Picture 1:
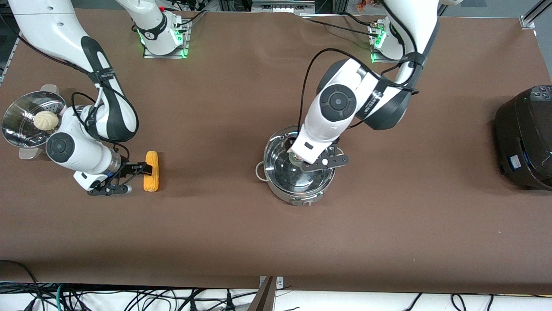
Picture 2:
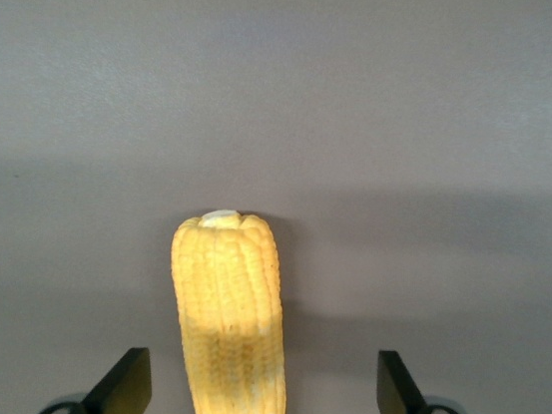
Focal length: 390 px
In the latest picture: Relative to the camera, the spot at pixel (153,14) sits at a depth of 19.6 centimeters.
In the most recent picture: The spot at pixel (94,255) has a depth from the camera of 21.9 centimeters.
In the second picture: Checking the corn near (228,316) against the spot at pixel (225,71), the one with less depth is the corn near (228,316).
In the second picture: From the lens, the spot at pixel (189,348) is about 18.3 centimeters away.
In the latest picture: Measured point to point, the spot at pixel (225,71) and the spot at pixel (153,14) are 4.5 centimeters apart.
